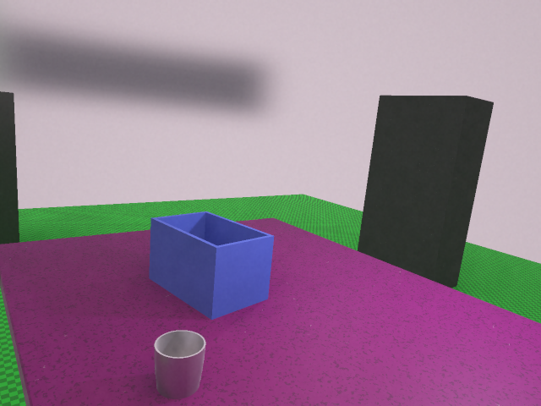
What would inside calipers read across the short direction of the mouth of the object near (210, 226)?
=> 0.106 metres
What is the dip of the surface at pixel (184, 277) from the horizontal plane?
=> 90 degrees
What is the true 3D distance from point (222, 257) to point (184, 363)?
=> 0.189 metres
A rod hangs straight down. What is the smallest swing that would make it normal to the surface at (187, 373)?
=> 86 degrees
